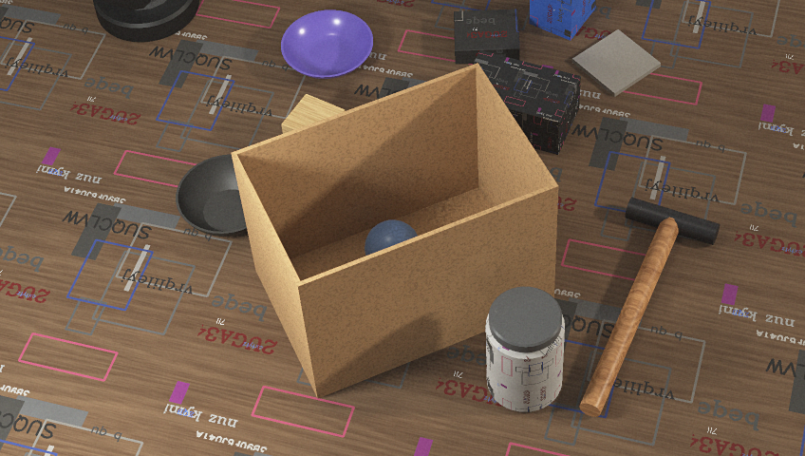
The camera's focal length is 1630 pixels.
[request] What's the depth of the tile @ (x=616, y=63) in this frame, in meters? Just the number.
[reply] 2.12
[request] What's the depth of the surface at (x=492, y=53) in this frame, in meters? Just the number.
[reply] 2.07
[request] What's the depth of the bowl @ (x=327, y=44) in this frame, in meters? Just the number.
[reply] 2.18
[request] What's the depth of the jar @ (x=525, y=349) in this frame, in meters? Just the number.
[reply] 1.72
